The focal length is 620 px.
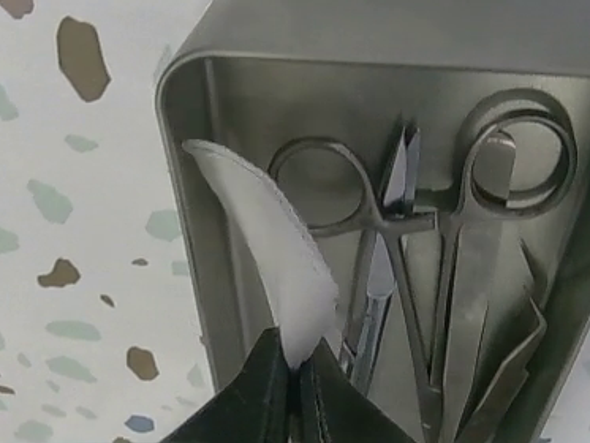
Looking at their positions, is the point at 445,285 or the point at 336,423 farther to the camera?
the point at 445,285

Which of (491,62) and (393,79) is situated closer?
(491,62)

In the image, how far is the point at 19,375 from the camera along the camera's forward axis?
248 millimetres

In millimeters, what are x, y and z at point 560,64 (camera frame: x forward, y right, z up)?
(96, 40, 24)

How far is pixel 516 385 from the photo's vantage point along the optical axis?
0.576 feet

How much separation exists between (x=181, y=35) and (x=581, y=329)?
0.11 meters

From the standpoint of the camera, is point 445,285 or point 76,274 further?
point 76,274

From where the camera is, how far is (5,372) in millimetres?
249

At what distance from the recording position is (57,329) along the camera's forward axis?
0.726 feet

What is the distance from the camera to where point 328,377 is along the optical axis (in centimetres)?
10.8

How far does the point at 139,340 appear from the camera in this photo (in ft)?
0.71

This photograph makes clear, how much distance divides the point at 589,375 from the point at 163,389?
0.15 metres

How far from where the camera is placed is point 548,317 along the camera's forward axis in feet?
0.52

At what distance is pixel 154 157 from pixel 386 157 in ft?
0.19

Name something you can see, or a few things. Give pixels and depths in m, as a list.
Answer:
- tray (415, 15): 0.112 m

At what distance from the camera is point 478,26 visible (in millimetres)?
107

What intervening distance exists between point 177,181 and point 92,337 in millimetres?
119

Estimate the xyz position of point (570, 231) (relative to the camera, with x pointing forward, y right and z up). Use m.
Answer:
(0.148, 0.066, -0.003)
